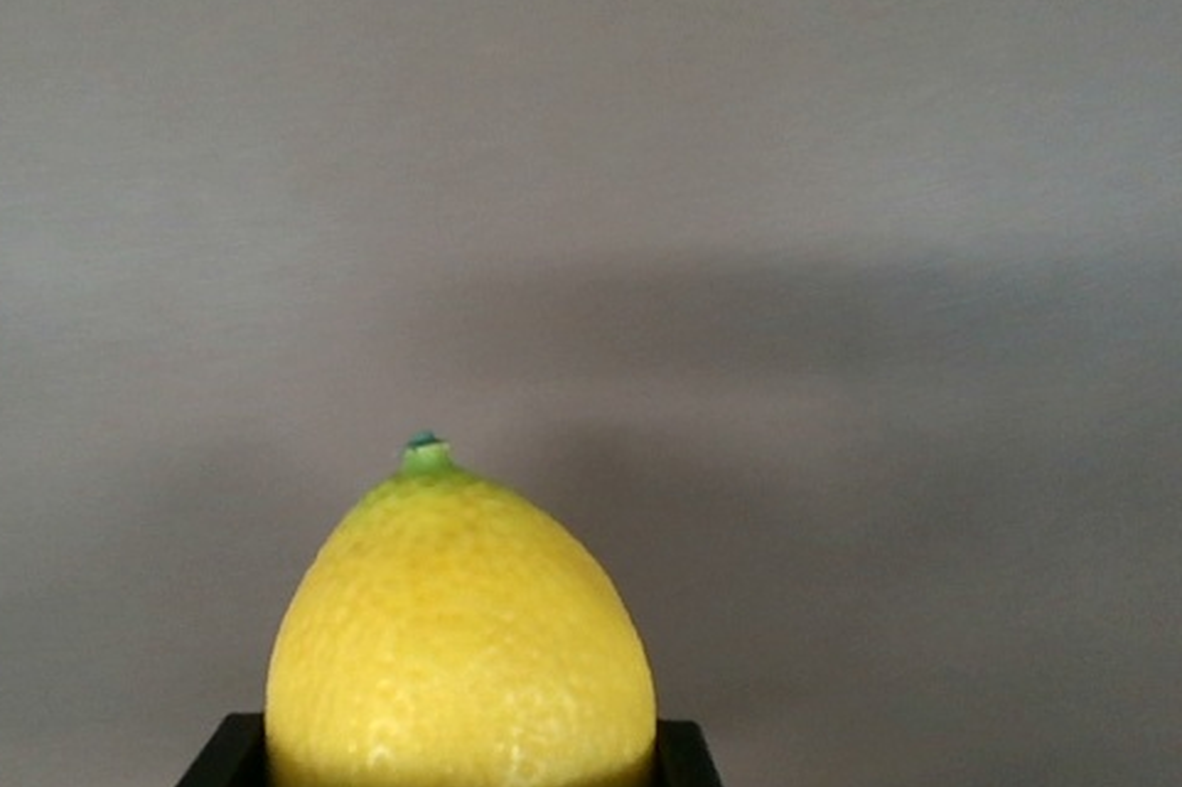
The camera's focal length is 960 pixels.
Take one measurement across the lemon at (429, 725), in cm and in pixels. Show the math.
True size ~ 5.6 cm
Edge pixels: (266, 725), (654, 725)
Size in pixels = 654 - 266 = 388 px
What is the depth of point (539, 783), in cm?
12.2
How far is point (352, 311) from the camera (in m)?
0.24
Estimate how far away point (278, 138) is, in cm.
23.7
